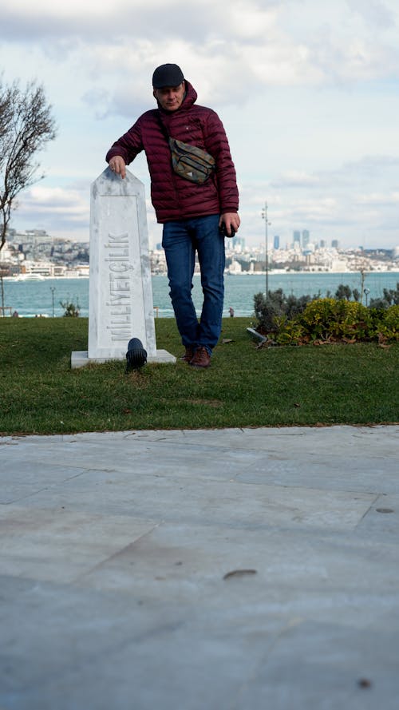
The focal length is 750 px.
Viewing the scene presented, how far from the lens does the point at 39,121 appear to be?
1970 centimetres

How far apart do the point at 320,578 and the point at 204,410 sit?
3.28 meters

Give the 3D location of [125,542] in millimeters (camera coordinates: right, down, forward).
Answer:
(-232, 590, 2371)

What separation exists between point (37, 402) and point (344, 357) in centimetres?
368

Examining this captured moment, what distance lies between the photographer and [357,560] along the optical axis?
216 cm

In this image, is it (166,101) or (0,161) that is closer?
(166,101)

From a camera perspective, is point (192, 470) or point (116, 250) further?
point (116, 250)

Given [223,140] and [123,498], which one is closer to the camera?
[123,498]

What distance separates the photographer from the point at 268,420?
481cm

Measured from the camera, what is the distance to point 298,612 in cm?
180

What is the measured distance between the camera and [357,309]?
985 centimetres

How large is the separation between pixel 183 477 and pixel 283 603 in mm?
1425

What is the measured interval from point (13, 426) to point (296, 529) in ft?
8.62

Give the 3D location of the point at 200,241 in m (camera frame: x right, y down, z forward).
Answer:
(0.01, -1.08, 7.18)

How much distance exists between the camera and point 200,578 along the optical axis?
2.04m

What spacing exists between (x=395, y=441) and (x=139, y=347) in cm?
307

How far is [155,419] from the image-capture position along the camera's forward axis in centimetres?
487

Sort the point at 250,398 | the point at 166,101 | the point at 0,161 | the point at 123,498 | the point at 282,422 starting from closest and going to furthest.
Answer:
the point at 123,498, the point at 282,422, the point at 250,398, the point at 166,101, the point at 0,161

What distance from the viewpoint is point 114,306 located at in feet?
25.1

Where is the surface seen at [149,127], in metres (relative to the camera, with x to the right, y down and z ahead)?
(-0.48, -2.18, 7.22)

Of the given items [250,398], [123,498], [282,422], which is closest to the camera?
[123,498]

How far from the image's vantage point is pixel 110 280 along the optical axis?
7.62 m

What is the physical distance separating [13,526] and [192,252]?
5.12 metres
